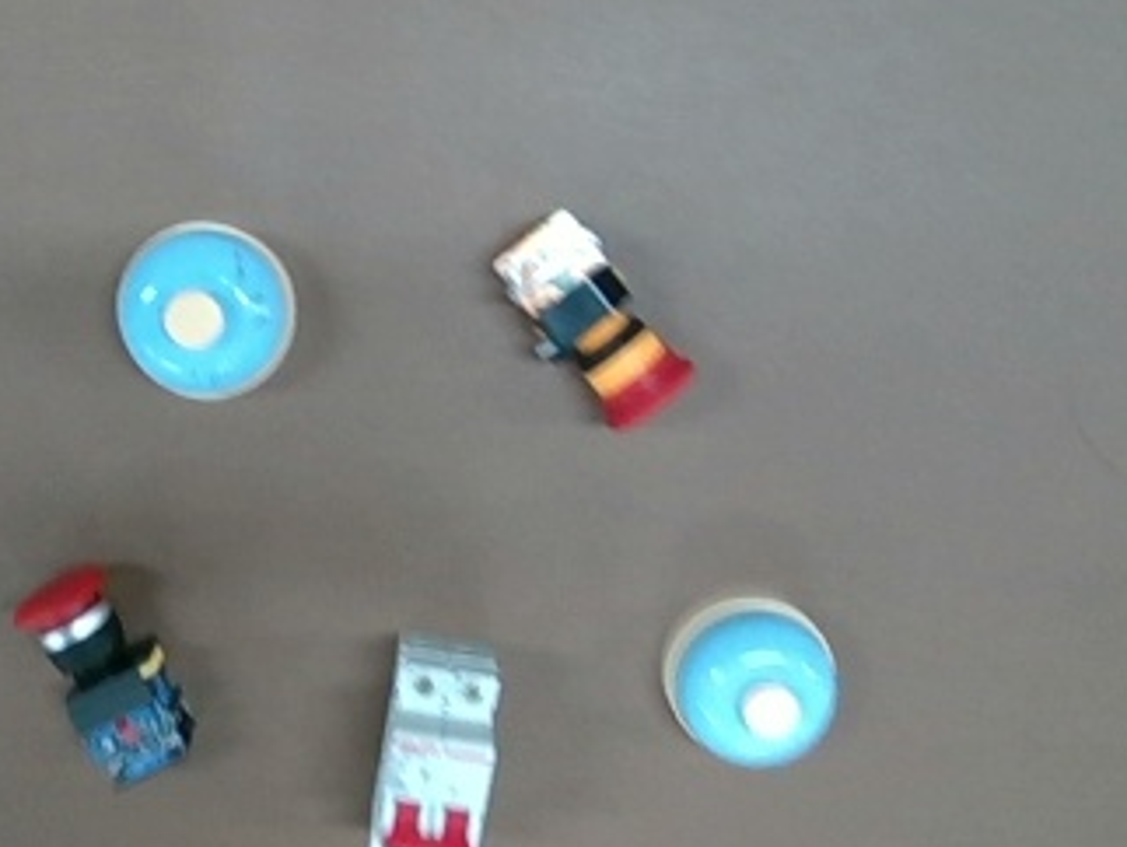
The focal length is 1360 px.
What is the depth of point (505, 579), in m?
0.521
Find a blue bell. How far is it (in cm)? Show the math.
Pixel: (747, 680)
Edge pixels: (688, 616), (814, 743)
Size in the image = sqrt((814 - 688)^2 + (743 - 616)^2) = 179 px
Real size ≈ 6.4 cm
Distance = focal length * real size / size in the image = 1360 * 6.4 / 179 = 48.6 cm
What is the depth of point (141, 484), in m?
0.514
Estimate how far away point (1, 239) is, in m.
0.499
